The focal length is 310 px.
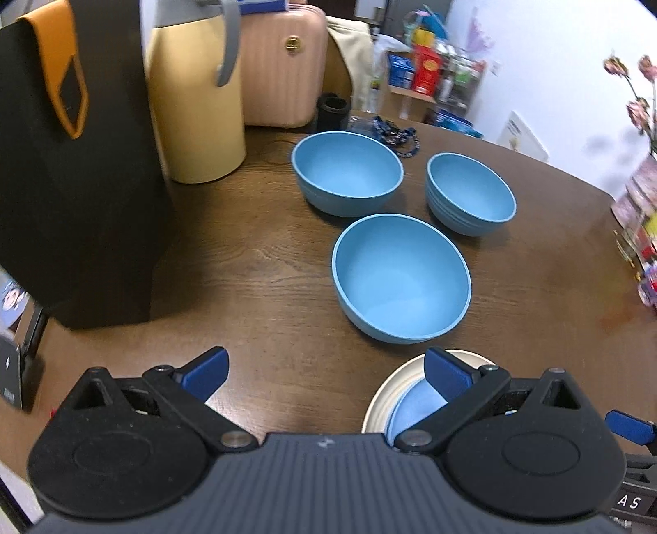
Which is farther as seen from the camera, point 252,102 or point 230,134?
point 252,102

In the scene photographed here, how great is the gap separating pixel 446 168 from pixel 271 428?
433mm

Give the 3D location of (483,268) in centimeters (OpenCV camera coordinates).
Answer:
(22.4, -1.0, 40.2)

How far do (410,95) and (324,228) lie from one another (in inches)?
66.21

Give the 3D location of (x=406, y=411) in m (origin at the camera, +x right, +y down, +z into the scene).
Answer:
(0.074, 0.128, 0.261)

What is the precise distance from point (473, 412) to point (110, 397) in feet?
0.32

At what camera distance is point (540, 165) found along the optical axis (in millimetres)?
629

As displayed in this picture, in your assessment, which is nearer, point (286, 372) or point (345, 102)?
point (286, 372)

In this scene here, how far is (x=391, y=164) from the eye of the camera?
407mm

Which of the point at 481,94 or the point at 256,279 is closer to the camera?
the point at 256,279

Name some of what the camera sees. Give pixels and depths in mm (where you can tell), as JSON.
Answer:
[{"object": "black paper bag", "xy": [70, 173]}, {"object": "yellow jug", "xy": [197, 95], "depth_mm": 313}, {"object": "cream plate", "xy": [386, 394], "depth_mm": 278}, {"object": "pink suitcase", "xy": [283, 62], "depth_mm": 404}, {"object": "blue plate", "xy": [415, 407], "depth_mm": 266}]

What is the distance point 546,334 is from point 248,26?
640 mm

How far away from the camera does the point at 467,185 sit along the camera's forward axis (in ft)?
1.48

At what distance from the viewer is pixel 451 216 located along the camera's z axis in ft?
1.25

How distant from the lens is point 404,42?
198.2 cm

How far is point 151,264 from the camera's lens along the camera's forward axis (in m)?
0.34

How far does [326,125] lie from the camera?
0.51m

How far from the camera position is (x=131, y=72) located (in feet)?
0.75
